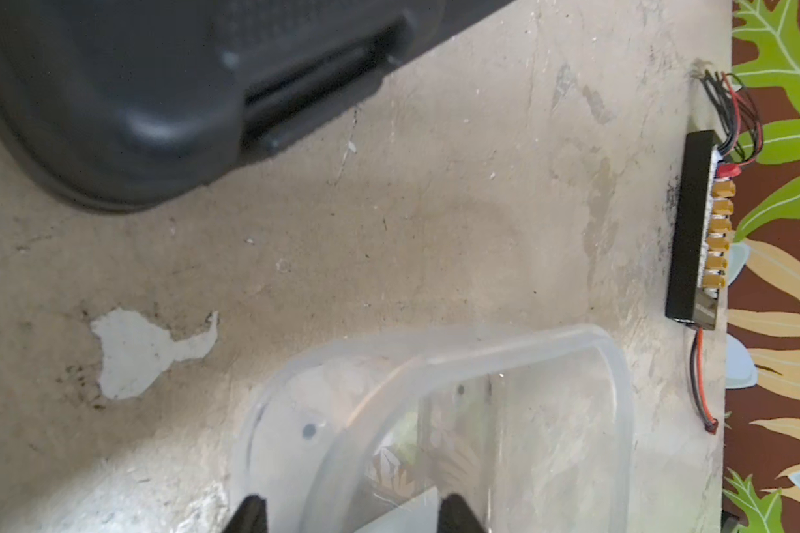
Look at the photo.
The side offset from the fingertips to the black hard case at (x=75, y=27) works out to 3.0 centimeters left.
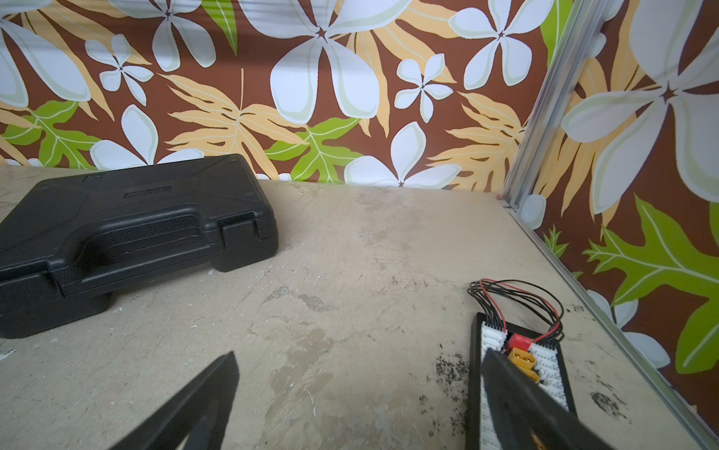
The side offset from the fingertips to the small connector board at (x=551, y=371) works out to 14.8 centimeters right.
